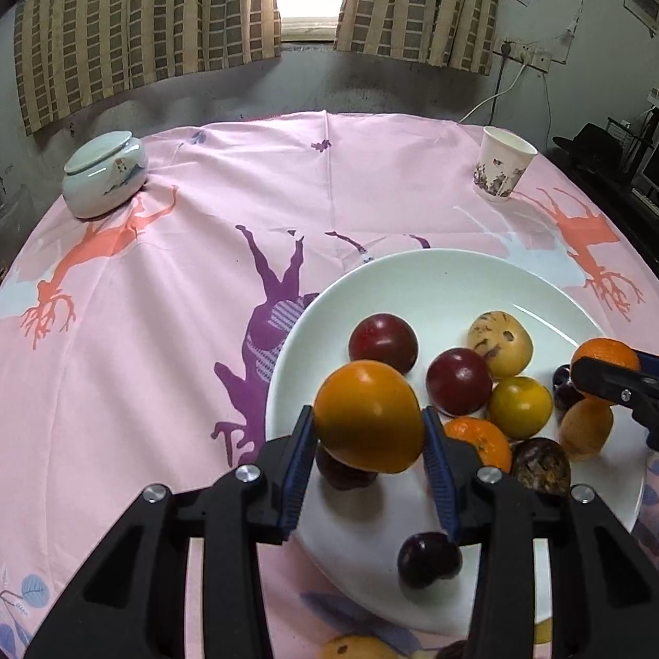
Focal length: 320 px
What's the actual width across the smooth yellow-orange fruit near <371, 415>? 0.037 m
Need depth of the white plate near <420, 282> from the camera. 0.230 m
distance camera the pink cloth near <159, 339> 0.198 m
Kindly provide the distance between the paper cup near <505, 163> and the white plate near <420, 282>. 0.217 m
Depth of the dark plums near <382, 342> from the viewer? 0.174 m
